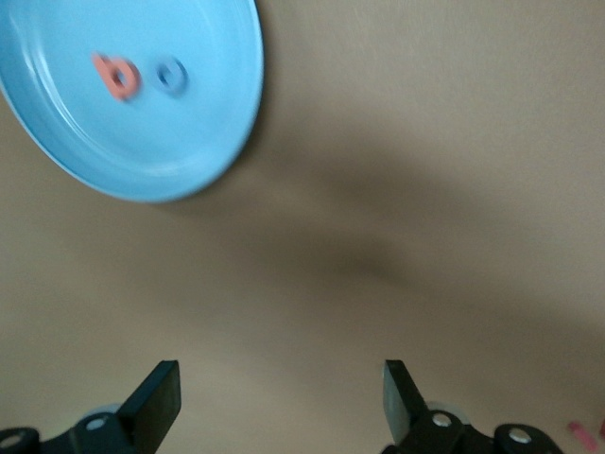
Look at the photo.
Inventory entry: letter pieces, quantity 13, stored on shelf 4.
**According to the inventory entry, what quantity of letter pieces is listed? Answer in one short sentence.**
The entry lists 13 letter pieces.

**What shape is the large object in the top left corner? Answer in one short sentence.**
It is round, with part of it cut off by the edge of the photo.

**Estimate the distance that separates the blue plate located at column 189, row 143 and the surface at column 137, row 120. I need it in millimeters. No need to be exact.**
43 mm

**How far into the scene is the surface at column 284, row 438, counting from the camera, in millimeters? No need to be exact.**
371 mm

**How far away from the viewer does the blue plate located at column 189, row 143 sit, in millimeters? No need to be exact.**
269 mm

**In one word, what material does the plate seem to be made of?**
Plastic

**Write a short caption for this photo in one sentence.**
Two small letter-shaped pieces rest on a blue plate as a robot gripper's dark fingers reach in from below.

